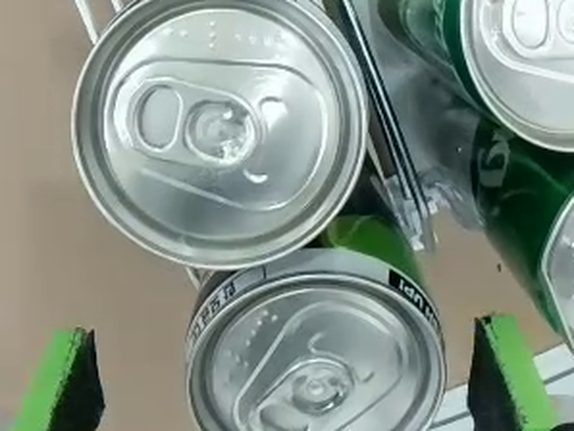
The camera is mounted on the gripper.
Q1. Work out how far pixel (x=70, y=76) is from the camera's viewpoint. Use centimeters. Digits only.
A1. 26.3

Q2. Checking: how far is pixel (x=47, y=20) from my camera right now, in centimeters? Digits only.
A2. 25.5

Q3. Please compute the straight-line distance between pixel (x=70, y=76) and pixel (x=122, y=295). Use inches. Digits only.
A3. 3.9

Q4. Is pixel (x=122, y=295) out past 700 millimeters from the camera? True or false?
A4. false

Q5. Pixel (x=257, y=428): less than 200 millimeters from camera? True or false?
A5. true

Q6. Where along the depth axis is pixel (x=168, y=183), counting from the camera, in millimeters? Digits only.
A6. 125

